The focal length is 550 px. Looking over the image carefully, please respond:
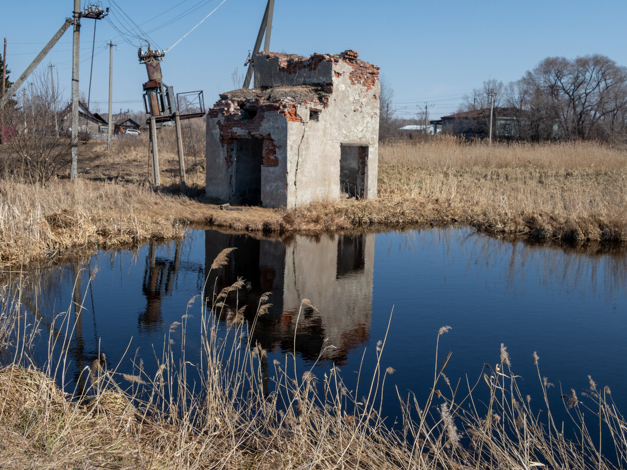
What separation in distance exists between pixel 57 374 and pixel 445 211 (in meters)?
13.5

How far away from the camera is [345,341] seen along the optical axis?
6.89 meters

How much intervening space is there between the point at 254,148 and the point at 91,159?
51.6ft

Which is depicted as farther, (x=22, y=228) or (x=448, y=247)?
(x=448, y=247)

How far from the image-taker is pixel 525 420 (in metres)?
3.62

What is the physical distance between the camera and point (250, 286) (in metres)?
9.14

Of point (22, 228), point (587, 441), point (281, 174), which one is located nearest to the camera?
point (587, 441)

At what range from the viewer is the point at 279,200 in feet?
52.9

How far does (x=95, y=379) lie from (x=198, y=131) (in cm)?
3341

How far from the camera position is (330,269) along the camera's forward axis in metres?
10.7

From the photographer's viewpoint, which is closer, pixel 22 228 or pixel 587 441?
pixel 587 441

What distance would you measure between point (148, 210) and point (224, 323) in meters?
8.54

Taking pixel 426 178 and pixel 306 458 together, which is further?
pixel 426 178

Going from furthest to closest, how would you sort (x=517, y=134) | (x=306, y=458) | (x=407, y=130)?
1. (x=407, y=130)
2. (x=517, y=134)
3. (x=306, y=458)

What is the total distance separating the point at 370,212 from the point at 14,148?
11.6 meters

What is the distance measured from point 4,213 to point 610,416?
1013 cm

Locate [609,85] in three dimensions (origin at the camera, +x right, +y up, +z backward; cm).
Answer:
(2507, 1269, -4678)

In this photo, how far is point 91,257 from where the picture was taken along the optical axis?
10.9m

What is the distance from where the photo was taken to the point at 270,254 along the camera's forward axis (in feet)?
38.6

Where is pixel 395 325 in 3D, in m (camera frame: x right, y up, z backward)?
(1.13, -1.24, -7.53)

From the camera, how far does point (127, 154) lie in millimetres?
30378

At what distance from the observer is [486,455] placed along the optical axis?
4410mm

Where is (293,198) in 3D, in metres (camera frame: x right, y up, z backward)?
(-0.59, 1.08, -16.12)
